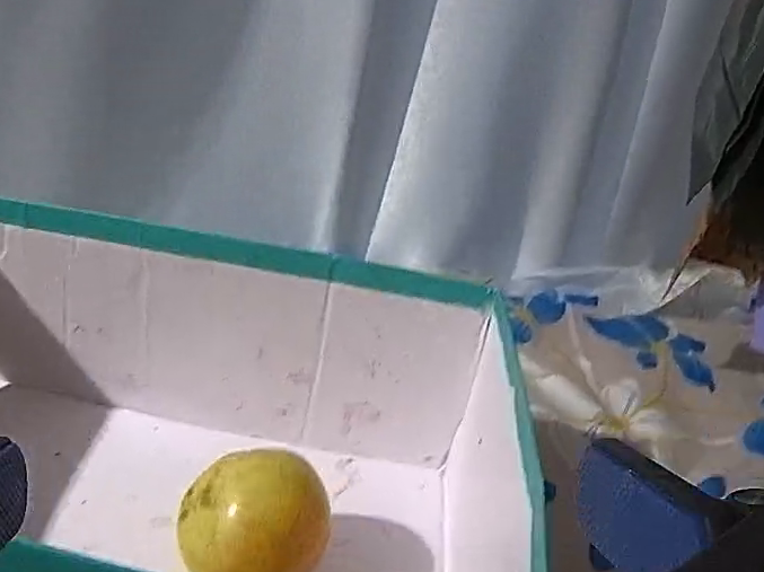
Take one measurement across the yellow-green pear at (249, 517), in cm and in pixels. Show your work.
Real span ≈ 6.2 cm
Opposite edges: (180, 503), (330, 535)
Span in the image = √((330 - 180)² + (535 - 503)²) = 153 px
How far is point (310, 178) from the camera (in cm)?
61.0
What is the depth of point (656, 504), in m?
0.10
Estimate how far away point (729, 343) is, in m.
0.60
